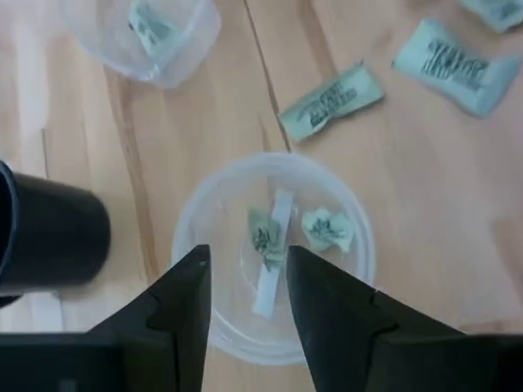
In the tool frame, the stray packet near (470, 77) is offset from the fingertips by one hundred twenty-eight millimetres right, fifty-three millimetres up and one hundred six millimetres forward.
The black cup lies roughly one hundred sixty-eight millimetres from the fingertips.
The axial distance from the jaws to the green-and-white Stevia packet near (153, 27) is two hundred thirty-one millimetres.
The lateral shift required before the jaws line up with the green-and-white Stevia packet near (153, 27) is sixty-five millimetres left.
